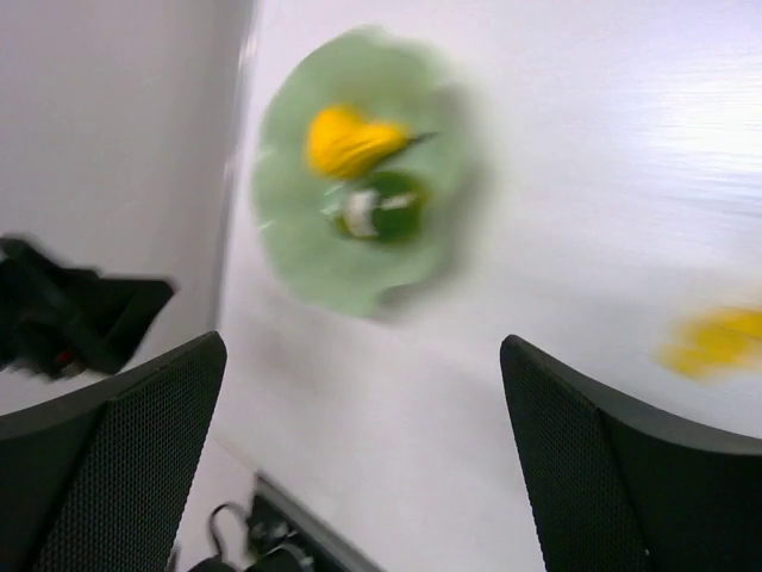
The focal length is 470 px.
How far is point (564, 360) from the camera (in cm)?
33.9
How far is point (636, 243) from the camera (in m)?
0.306
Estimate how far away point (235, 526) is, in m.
0.610
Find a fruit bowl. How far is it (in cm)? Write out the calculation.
Location: (389, 78)
Endpoints: (327, 307), (387, 36)
Apparent size = sqrt((387 - 327)^2 + (307 - 36)^2) = 278 px
True size ≈ 21.6 cm
Distance from the camera = focal length * true size / apparent size = 470 * 21.6 / 278 = 36.5 cm
